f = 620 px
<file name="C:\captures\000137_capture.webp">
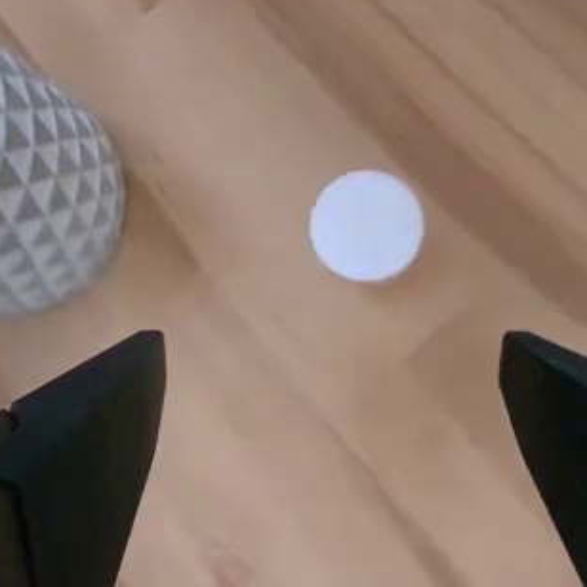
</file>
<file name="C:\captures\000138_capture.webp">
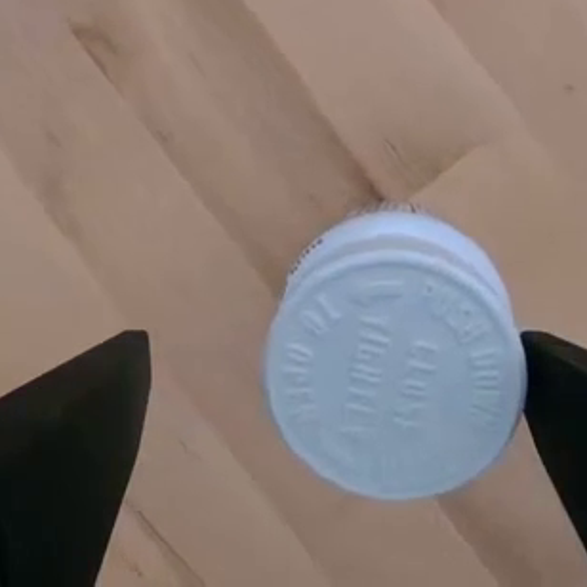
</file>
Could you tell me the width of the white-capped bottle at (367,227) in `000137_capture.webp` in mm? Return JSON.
{"value_mm": 45}
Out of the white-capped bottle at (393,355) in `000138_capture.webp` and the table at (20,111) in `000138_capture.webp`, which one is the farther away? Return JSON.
{"value": "table"}
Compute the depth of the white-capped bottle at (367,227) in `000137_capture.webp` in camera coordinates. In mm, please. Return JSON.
{"value_mm": 245}
